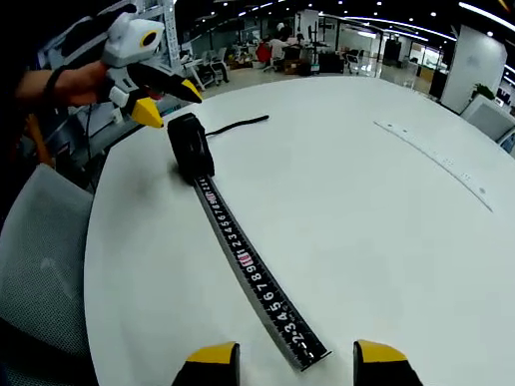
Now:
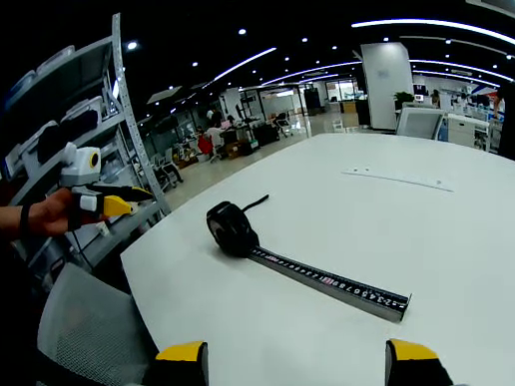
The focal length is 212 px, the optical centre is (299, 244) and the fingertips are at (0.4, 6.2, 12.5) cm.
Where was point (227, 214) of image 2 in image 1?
[189, 128]
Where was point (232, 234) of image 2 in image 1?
[188, 153]
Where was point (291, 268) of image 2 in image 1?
[219, 221]
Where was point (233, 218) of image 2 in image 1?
[192, 134]
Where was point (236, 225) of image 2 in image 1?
[194, 144]
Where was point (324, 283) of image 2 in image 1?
[238, 261]
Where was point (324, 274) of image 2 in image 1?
[248, 248]
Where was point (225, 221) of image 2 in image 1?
[185, 136]
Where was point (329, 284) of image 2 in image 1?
[243, 266]
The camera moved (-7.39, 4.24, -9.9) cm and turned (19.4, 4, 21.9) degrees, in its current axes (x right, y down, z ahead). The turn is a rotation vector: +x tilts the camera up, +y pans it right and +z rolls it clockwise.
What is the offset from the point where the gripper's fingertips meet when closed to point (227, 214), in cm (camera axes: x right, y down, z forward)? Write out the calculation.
Same point in image 1: (189, 128)
Lens distortion: too large to triangulate
Depth: about 31.4 cm
Right of the camera: about -11.2 cm
Down from the camera: about -4.7 cm
Offset = (right, down, depth) - fingertips = (-11.2, -4.7, 31.4) - (0.4, 6.2, 12.5) = (-11.6, -10.9, 18.9) cm
Between the fingers? no
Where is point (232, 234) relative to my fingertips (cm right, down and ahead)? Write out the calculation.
Same point in image 1: (188, 153)
Lens distortion: too large to triangulate
Depth: about 32.2 cm
Right of the camera: about -10.6 cm
Down from the camera: about -1.6 cm
Offset = (right, down, depth) - fingertips = (-10.6, -1.6, 32.2) - (0.4, 6.2, 12.5) = (-11.0, -7.8, 19.7) cm
Between the fingers? no
